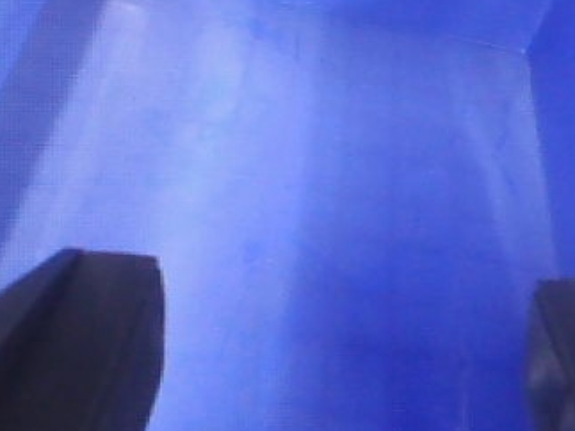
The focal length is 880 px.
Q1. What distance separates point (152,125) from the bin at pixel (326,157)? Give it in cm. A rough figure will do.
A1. 10

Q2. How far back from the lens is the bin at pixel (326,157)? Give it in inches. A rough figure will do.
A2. 19

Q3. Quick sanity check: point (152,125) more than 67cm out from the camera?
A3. No

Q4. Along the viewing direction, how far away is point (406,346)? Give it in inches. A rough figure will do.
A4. 17

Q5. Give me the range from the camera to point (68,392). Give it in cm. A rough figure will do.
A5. 9

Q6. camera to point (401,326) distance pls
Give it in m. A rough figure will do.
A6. 0.43

